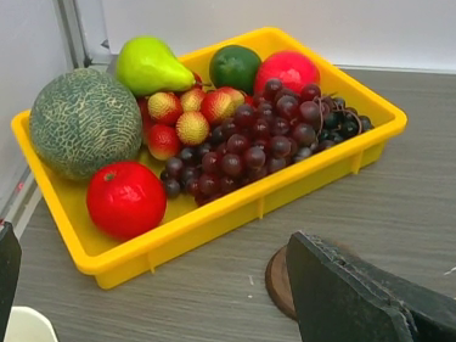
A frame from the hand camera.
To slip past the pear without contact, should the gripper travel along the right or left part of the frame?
right
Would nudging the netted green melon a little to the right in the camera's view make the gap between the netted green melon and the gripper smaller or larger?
smaller
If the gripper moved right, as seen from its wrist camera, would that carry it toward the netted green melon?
no
